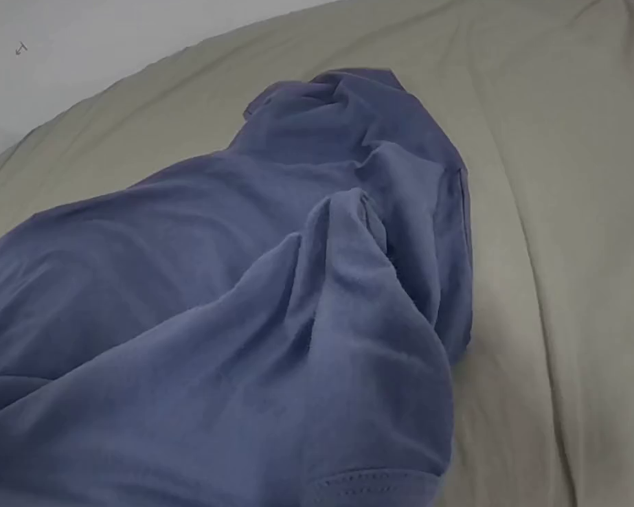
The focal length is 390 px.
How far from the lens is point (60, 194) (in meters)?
0.47

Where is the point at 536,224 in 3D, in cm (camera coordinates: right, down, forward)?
(13.2, -2.4, 21.5)

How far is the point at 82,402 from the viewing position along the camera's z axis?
16.9 centimetres

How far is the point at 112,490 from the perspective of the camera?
0.14 metres

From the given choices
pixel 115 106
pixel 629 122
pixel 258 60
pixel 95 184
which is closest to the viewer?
pixel 629 122

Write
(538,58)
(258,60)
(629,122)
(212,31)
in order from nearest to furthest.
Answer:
(629,122) → (538,58) → (258,60) → (212,31)

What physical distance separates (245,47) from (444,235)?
606mm

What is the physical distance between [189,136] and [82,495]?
14.89 inches

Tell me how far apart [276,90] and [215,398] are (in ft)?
0.89

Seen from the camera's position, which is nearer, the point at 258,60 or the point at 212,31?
the point at 258,60

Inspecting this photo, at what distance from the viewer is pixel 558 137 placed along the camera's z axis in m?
0.26

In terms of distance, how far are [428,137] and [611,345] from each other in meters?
0.18

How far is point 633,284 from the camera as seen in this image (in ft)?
0.56

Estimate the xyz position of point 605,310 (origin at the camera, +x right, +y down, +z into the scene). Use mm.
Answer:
(151, 21, 167)

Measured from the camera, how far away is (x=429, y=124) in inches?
10.84

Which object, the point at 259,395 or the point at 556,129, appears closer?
the point at 259,395

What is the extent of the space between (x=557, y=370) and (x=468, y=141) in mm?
190

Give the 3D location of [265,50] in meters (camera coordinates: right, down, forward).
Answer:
(-0.083, -0.333, 0.588)

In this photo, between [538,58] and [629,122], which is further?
[538,58]

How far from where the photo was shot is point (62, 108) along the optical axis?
3.546 ft

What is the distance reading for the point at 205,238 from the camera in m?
0.25

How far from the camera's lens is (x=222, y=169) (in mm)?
285

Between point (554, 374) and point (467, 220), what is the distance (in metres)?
0.10
